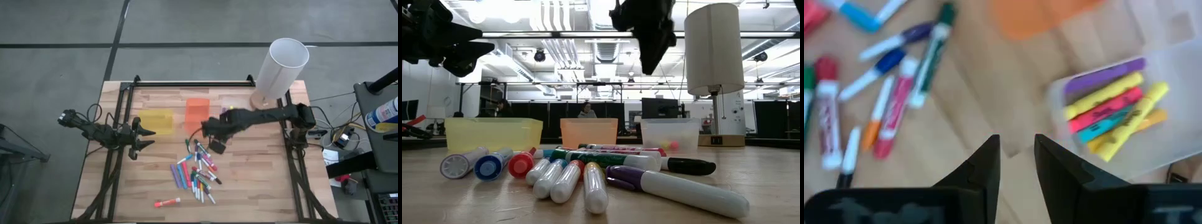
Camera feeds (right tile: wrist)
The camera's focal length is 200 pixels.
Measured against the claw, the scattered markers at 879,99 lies left.
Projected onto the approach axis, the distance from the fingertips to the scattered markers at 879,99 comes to 12.0 centimeters.
